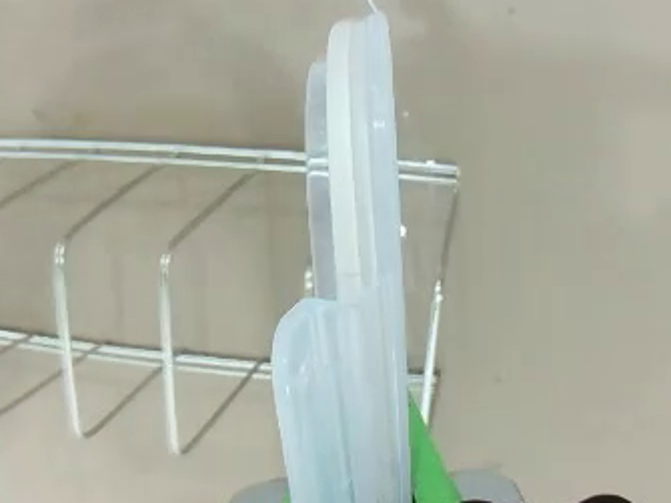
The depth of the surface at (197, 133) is 11.2 in.
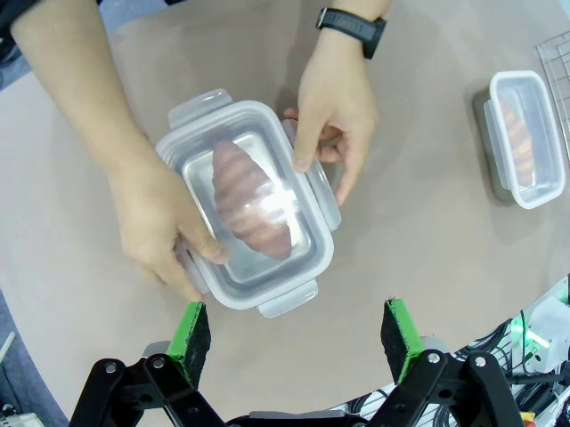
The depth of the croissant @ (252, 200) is 12.9 in.
